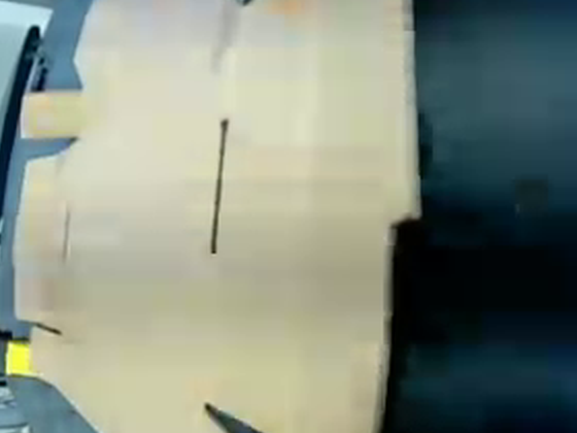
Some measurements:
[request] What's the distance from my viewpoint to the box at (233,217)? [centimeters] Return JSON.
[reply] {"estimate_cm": 12.6}
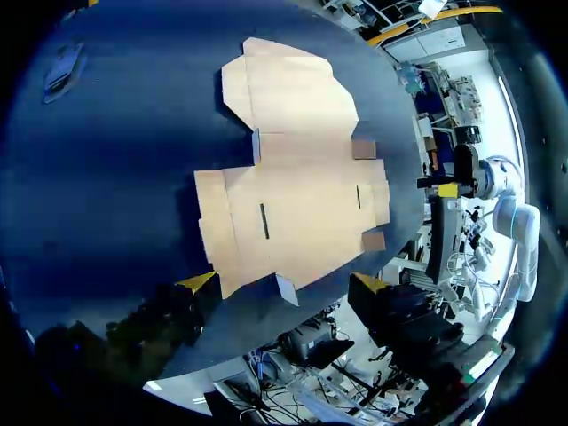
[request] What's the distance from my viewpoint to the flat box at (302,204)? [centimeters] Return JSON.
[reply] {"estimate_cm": 25.4}
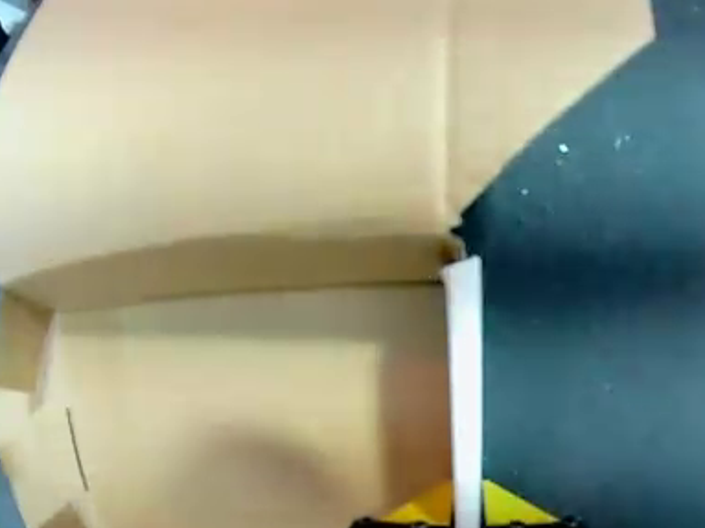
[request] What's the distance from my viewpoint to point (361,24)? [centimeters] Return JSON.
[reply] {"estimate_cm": 11.7}
